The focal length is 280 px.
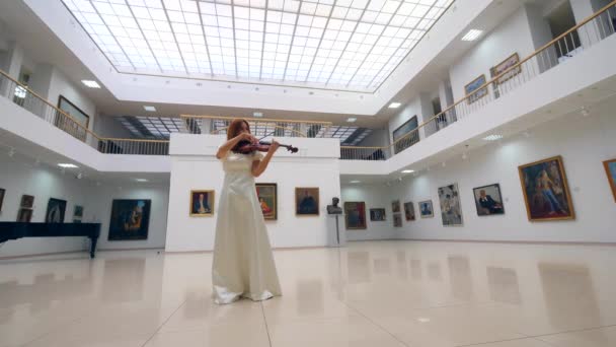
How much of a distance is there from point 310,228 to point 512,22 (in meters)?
13.5

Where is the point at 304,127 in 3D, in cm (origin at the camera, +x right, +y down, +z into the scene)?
(-22, -290, 1791)

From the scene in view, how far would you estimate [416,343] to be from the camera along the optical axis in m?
1.79

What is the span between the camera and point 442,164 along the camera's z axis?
1784 cm

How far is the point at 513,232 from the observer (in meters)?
12.9

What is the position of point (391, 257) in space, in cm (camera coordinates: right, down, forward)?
(241, 241, 821)

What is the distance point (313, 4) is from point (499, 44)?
9.45 m

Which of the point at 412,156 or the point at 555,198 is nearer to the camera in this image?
the point at 555,198

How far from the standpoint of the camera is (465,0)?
43.7 feet

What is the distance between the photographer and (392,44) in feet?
60.6

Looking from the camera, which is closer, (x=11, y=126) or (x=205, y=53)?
(x=11, y=126)

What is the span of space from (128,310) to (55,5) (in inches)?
645

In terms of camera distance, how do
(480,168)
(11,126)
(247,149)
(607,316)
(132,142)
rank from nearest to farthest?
1. (607,316)
2. (247,149)
3. (11,126)
4. (480,168)
5. (132,142)

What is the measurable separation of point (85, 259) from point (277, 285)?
12294 mm

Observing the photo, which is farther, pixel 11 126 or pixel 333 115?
pixel 333 115

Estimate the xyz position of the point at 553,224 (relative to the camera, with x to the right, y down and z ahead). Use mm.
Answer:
(9675, 2015, 11195)

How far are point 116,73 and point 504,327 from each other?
23414mm

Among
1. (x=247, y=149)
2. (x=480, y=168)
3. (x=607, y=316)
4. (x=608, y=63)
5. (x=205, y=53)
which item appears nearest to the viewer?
(x=607, y=316)

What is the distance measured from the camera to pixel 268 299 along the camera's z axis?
10.7 feet

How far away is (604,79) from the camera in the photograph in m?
7.88

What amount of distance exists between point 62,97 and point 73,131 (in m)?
1.88

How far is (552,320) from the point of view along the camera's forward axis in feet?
6.95

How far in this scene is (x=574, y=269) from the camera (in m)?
4.62
